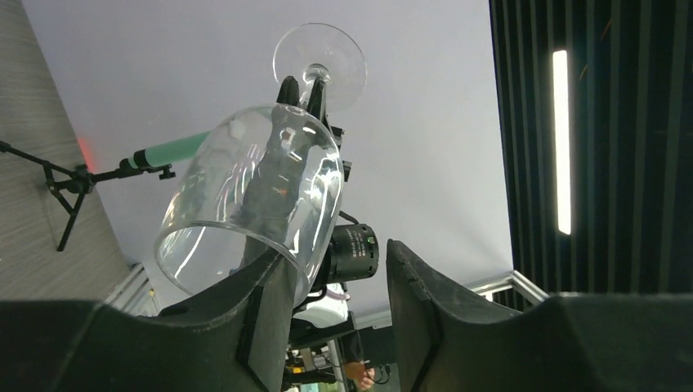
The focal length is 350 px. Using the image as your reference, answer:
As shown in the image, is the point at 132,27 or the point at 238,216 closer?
the point at 238,216

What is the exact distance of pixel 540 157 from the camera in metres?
2.366

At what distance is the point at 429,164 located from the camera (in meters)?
0.859

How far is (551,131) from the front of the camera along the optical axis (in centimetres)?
220.6

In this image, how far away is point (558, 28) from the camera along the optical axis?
198.4 centimetres

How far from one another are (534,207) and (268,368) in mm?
2847

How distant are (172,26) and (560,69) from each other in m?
2.097

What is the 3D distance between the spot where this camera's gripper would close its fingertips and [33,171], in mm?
659

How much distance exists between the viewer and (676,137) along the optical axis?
1.433 metres

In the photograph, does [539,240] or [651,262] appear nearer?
[651,262]

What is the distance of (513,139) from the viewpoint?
104.21 inches

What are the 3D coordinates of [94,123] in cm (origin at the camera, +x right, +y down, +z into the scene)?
(-52.7, -15.2, 73.0)

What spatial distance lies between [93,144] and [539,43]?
2.378 meters

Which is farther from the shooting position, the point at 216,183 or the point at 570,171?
the point at 570,171

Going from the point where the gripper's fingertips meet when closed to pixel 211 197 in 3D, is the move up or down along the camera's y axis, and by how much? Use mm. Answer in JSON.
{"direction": "up", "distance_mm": 18}

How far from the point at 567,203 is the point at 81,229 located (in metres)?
2.406

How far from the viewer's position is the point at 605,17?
5.510ft

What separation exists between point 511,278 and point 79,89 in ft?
3.657

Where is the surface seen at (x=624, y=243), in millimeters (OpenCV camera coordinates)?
(1448, 245, 1818)

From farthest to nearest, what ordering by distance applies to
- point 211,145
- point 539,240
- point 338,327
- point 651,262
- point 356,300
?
1. point 539,240
2. point 651,262
3. point 356,300
4. point 338,327
5. point 211,145

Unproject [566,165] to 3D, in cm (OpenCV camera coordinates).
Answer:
(133.3, -18.9, 212.1)

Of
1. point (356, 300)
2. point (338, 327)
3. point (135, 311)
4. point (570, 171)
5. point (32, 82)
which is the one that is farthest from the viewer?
point (570, 171)

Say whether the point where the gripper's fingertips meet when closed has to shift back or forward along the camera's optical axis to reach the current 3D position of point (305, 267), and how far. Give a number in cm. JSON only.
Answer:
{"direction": "back", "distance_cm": 2.1}

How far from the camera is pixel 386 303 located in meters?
0.945

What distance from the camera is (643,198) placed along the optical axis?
1628mm

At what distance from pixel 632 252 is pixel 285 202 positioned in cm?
220.7

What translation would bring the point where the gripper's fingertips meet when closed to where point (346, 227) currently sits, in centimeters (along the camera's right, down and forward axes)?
(0.3, 1.2, 20.5)
